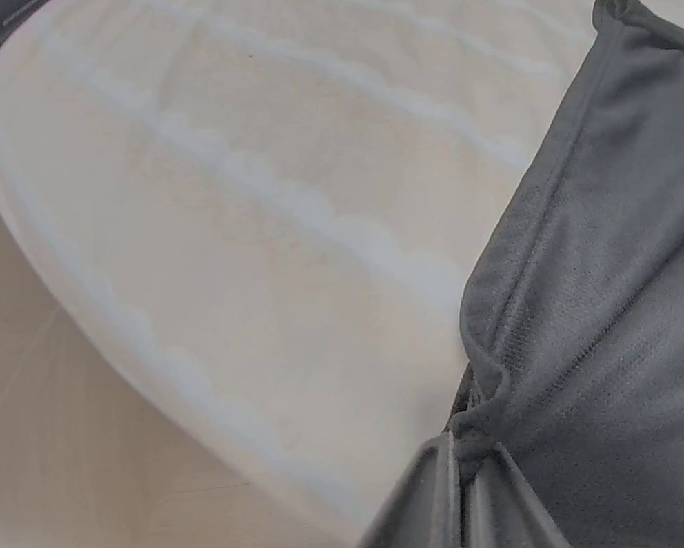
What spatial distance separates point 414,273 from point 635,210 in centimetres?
10.2

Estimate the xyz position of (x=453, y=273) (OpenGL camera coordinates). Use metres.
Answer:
(0.038, 0.000, -0.120)

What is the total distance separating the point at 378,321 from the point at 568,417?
7.0cm

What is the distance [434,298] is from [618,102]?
0.508 ft

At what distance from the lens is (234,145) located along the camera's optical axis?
0.512 feet

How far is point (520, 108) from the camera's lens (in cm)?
15.3

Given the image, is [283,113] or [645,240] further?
[283,113]

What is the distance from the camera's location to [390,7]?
0.202m

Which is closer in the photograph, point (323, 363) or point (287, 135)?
point (323, 363)

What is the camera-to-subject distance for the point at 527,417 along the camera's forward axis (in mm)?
97

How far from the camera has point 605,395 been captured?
0.305 ft

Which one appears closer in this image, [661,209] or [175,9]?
[661,209]

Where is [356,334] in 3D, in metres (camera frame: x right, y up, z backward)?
(0.004, -0.019, -0.117)

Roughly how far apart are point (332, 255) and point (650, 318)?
0.122m

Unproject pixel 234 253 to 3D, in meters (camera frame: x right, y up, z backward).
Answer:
(-0.040, 0.007, -0.134)

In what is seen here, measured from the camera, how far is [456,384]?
0.346 feet

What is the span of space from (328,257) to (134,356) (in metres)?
0.081

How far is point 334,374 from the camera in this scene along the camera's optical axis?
0.113 meters

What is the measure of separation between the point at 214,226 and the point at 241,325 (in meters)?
0.041

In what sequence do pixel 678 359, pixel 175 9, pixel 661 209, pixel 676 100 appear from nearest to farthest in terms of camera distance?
pixel 678 359 < pixel 661 209 < pixel 676 100 < pixel 175 9

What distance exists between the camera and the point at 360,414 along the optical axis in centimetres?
10.7

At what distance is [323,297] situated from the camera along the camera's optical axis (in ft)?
0.404

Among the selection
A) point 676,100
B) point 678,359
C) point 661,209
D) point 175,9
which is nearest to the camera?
point 678,359
